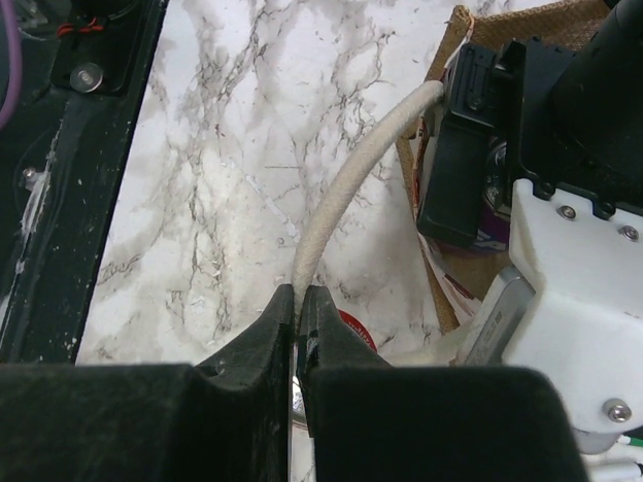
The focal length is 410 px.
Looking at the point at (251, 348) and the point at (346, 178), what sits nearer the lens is the point at (251, 348).
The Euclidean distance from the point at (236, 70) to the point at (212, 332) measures 235 mm.
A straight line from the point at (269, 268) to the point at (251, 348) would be 243 mm long.
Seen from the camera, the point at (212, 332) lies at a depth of 319 mm.
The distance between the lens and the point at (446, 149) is 158 mm.
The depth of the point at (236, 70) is 372 mm.
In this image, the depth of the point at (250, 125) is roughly 359 mm.
